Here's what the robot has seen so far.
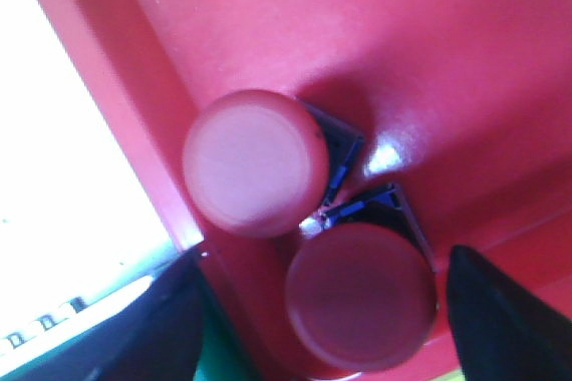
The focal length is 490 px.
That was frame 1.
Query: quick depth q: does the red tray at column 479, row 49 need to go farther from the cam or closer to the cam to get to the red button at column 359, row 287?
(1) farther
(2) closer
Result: 2
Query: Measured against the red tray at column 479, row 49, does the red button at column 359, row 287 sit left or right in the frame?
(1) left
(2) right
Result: 1
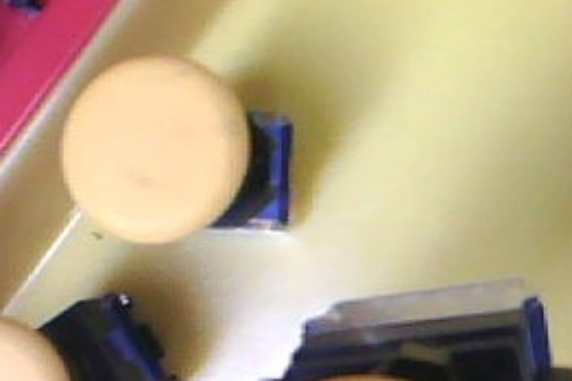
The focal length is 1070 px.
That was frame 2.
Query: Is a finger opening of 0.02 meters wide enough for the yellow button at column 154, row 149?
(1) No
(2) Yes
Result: 1
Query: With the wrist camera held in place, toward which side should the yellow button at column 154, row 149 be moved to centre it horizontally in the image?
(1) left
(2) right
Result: 2
